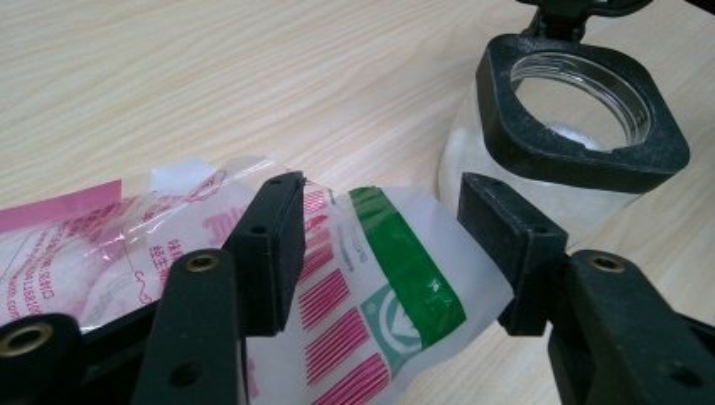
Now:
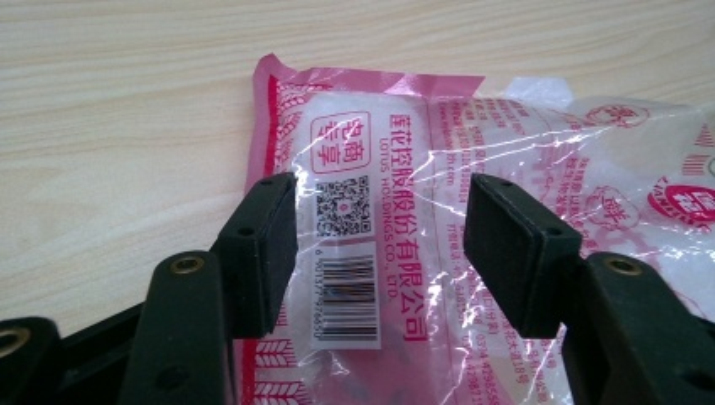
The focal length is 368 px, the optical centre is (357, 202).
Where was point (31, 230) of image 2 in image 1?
out of view
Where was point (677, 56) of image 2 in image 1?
[383, 82]
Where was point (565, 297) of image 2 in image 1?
on the gripper
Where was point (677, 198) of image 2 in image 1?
hidden
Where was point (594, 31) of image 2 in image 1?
[302, 81]
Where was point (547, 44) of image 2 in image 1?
[251, 108]
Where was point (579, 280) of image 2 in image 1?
on the gripper
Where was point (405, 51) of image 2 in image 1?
[94, 162]
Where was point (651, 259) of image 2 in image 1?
hidden
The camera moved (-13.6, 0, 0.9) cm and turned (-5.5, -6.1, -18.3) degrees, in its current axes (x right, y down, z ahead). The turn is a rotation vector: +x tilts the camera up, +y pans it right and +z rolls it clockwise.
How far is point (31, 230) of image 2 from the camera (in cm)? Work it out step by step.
In image 1: out of view, so can't triangulate
Depth ~ 13.6 cm
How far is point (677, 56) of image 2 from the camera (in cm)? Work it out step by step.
In image 1: (383, 82)
Lens distortion: small
Corrected for the turn = (383, 82) rotated by (5.5, 6.1, 18.3) degrees = (468, 61)
Shift in x = 468 - 677 = -209 px
Pixels from centre = 468 - 357 = 111 px
Depth = (focal length * move right - pixels from centre * move ahead) / shift = (368 * (-13.6) - 111 * 0.9) / (-209) = (-5004.8 - 99.9) / (-209) = -5104.7 / (-209) = 24.4 cm
